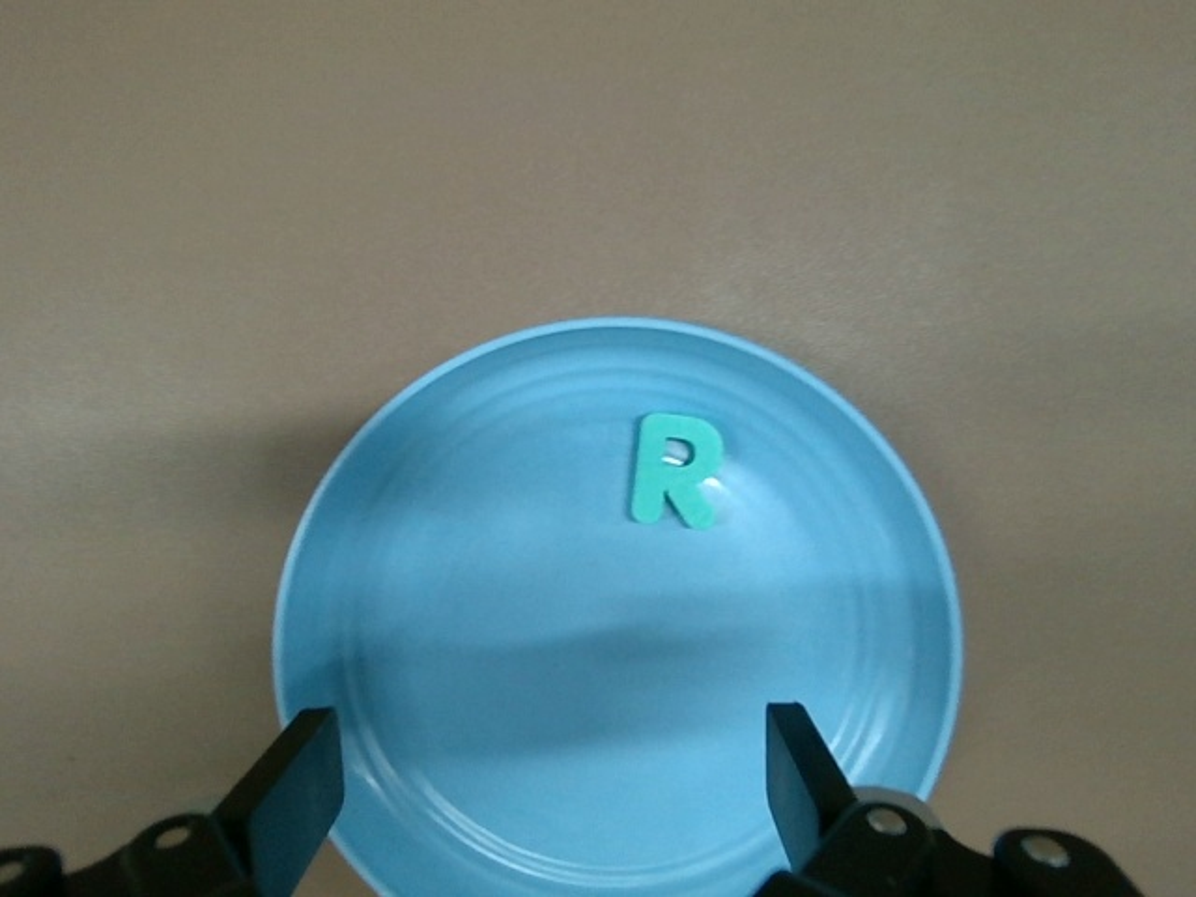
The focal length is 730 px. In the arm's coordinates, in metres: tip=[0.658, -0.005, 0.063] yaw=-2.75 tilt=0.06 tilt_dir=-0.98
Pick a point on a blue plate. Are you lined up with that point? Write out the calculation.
Blue plate: at (550, 668)
Where the gripper would land: (567, 631)
Gap right in the image ≈ -0.006 m
Gap up in the image ≈ -0.012 m
Image right, in the arm's axes = (cos(yaw), sin(yaw)) = (cos(-2.75), sin(-2.75)) = (-0.924, -0.382)
Image up, in the arm's axes = (-sin(yaw), cos(yaw)) = (0.382, -0.924)
Move = gap right × image right + gap up × image up = -0.006 × (-0.924, -0.382) + (-0.012) × (0.382, -0.924) = (0.001, 0.013) m
New position = tip + move = (0.658, -0.005) + (0.001, 0.013) = (0.659, 0.008) m
Distance to move = √(0.001² + 0.013²) = 0.013 m
Lined up (within 0.02 m)? 0.013 < 0.02, so yes
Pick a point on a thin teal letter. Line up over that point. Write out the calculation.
Thin teal letter: at (662, 477)
Where the gripper would land: (567, 631)
Gap right in the image ≈ 0.030 m
Gap up in the image ≈ 0.048 m
Image right, in the arm's axes = (cos(yaw), sin(yaw)) = (cos(-2.75), sin(-2.75)) = (-0.924, -0.382)
Image up, in the arm's axes = (-sin(yaw), cos(yaw)) = (0.382, -0.924)
Move = gap right × image right + gap up × image up = 0.030 × (-0.924, -0.382) + 0.048 × (0.382, -0.924) = (-0.009, -0.056) m
New position = tip + move = (0.658, -0.005) + (-0.009, -0.056) = (0.649, -0.061) m
Distance to move = √((-0.009)² + (-0.056)²) = 0.057 m
Lined up before moving (within 0.02 m)? 0.057 ≥ 0.02, so no
